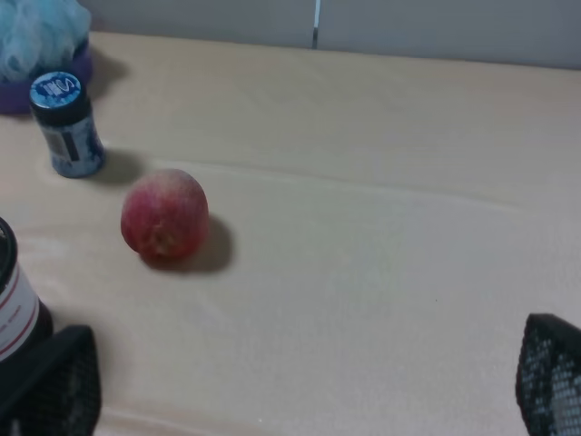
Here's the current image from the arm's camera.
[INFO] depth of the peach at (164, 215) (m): 0.422
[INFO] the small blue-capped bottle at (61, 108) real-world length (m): 0.096
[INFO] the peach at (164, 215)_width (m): 0.066
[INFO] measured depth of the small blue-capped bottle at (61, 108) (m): 0.461
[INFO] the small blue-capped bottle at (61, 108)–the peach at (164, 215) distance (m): 0.135
